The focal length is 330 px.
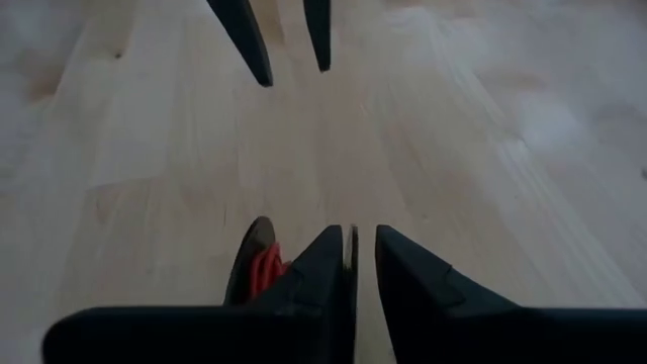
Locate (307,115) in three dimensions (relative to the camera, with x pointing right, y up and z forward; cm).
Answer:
(-1.2, 4.5, 21.4)

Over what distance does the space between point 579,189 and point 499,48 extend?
0.134 m

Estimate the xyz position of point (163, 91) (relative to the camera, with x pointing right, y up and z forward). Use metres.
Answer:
(-0.115, 0.066, 0.231)

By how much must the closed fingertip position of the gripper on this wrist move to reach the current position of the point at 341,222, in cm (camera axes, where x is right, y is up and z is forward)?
(-0.3, -0.1, 6.0)

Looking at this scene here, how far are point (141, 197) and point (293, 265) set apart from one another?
0.141 meters

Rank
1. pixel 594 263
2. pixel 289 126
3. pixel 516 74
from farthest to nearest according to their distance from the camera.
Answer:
1. pixel 516 74
2. pixel 289 126
3. pixel 594 263

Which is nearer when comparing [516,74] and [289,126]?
[289,126]

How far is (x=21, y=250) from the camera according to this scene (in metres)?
0.163

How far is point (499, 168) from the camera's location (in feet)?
0.615

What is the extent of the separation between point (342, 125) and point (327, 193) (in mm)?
52

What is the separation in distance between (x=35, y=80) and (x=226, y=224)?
20.4cm

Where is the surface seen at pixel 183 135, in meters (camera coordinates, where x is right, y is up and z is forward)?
(-0.090, 0.030, 0.206)

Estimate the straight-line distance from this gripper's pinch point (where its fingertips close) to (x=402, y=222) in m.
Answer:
0.066

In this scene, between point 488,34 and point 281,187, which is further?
point 488,34

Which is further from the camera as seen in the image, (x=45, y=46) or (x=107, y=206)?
(x=45, y=46)

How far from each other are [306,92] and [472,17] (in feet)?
0.559

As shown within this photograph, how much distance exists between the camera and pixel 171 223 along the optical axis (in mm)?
170

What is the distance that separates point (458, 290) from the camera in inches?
2.50

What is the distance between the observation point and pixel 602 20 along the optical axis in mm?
277

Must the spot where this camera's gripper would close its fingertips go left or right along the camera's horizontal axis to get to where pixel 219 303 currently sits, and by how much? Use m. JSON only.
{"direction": "left", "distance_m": 0.058}

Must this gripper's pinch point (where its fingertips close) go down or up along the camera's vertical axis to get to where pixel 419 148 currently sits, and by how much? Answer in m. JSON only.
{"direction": "up", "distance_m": 0.040}

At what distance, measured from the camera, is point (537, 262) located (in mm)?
155

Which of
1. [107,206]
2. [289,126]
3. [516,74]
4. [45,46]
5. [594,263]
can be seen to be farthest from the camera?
[45,46]

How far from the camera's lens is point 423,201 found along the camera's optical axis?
176 millimetres

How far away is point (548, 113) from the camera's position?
0.213 m

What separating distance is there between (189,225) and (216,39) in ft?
0.566

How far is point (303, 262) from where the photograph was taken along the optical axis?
0.077m
